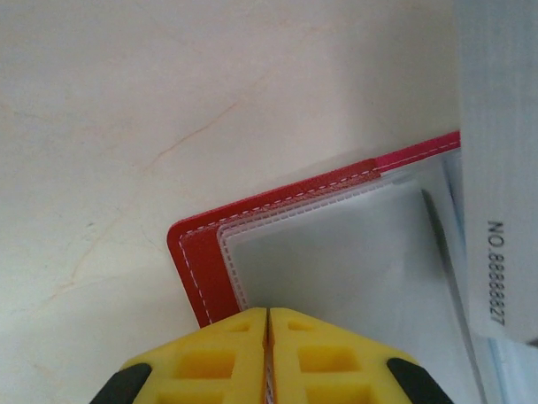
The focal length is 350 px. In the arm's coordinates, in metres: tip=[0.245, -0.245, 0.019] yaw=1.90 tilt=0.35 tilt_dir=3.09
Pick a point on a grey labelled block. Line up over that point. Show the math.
Grey labelled block: pixel (502, 160)
Where the gripper would land: (267, 319)
Offset right in the picture ≈ 0.038 m
Offset up in the picture ≈ 0.044 m
Picture right, in the arm's axes = (cos(yaw), sin(yaw)) = (cos(1.90), sin(1.90)) = (-0.323, 0.946)
Picture up, in the arm's axes = (-sin(yaw), cos(yaw)) = (-0.946, -0.323)
Move = offset right · picture right + offset up · picture up = 0.038 · (-0.323, 0.946) + 0.044 · (-0.946, -0.323) = (-0.054, 0.022) m
Target = tip + move = (0.245, -0.245) + (-0.054, 0.022) = (0.191, -0.223) m
Length of the move = √((-0.054)² + 0.022²) = 0.058 m
Lined up before the move (within 0.02 m)? 0.058 ≥ 0.02, so no
